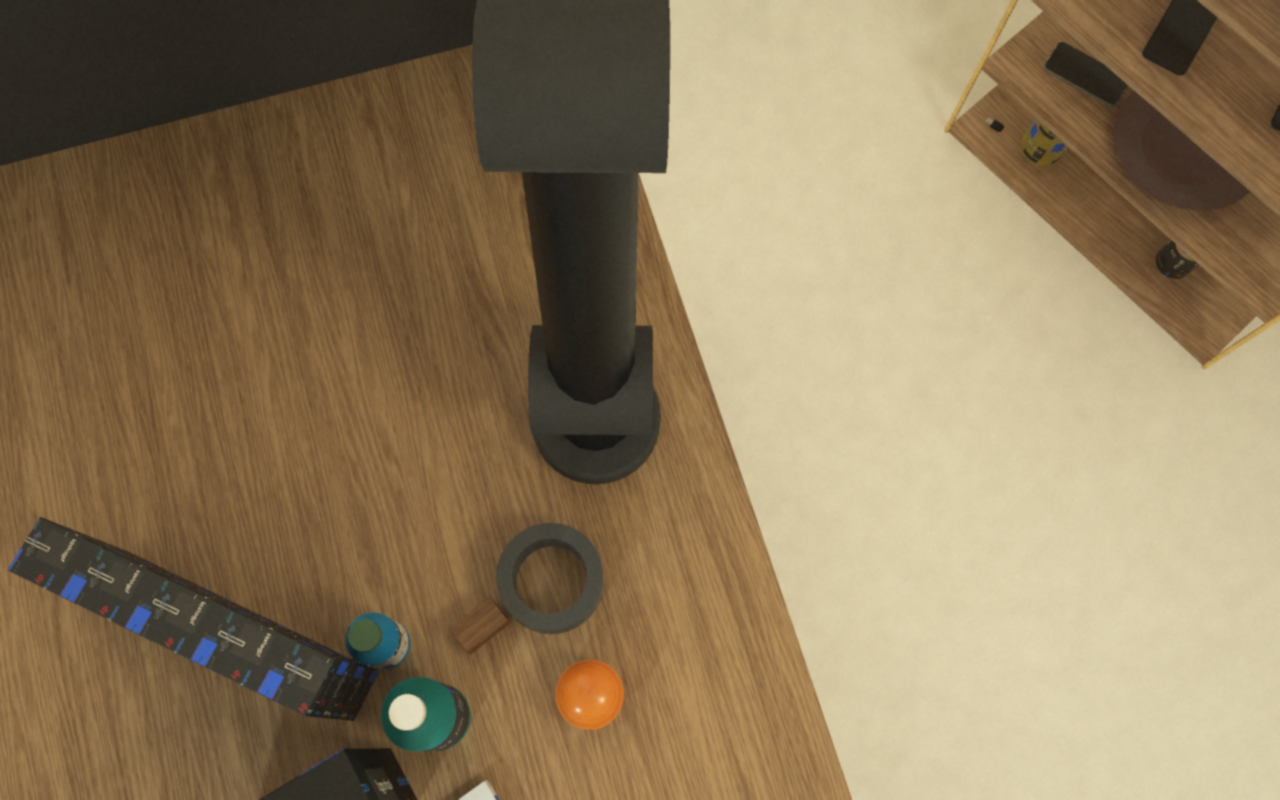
the bottle near (377, 641) ↔ pixel (265, 220) distance: 0.53 m
measured depth of the box near (194, 622): 1.02 m
camera-to-bottle near (377, 641) distance: 1.10 m
pixel (243, 642)–the block near (479, 625) distance: 0.25 m
nearest to cam (the block near (479, 625)|pixel (1132, 235)): The block near (479, 625)
